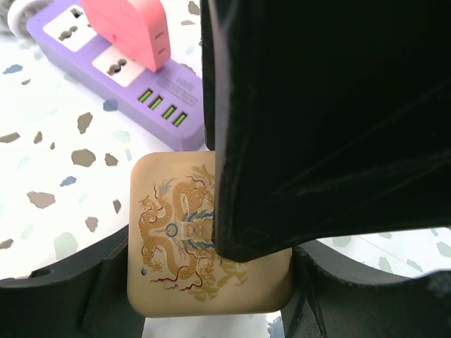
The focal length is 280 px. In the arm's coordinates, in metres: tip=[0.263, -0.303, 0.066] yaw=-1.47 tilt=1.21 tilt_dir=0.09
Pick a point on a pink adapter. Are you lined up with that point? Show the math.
Pink adapter: at (134, 29)
Going straight down, the gripper lands at: (214, 216)
Error right in the image: about -0.051 m
Error up in the image: about 0.110 m
Image right, in the arm's axes = (cos(yaw), sin(yaw)) = (cos(-1.47), sin(-1.47)) = (0.101, -0.995)
Image up, in the arm's axes = (-sin(yaw), cos(yaw)) = (0.995, 0.101)
Move = error right * image right + error up * image up = -0.051 * (0.101, -0.995) + 0.110 * (0.995, 0.101) = (0.104, 0.062) m
Goal = tip + move = (0.263, -0.303) + (0.104, 0.062) = (0.367, -0.241) m
Length of the move = sqrt(0.104^2 + 0.062^2) = 0.121 m
Lined up (within 0.02 m)? 0.121 >= 0.02, so no
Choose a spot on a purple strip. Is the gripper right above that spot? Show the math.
Purple strip: at (106, 70)
Going straight down, the gripper lands at: (214, 216)
Error right in the image: about -0.081 m
Error up in the image: about 0.110 m
Image right, in the arm's axes = (cos(yaw), sin(yaw)) = (cos(-1.47), sin(-1.47)) = (0.101, -0.995)
Image up, in the arm's axes = (-sin(yaw), cos(yaw)) = (0.995, 0.101)
Move = error right * image right + error up * image up = -0.081 * (0.101, -0.995) + 0.110 * (0.995, 0.101) = (0.101, 0.092) m
Goal = tip + move = (0.263, -0.303) + (0.101, 0.092) = (0.364, -0.211) m
Length of the move = sqrt(0.101^2 + 0.092^2) = 0.137 m
Lined up (within 0.02 m)? 0.137 >= 0.02, so no
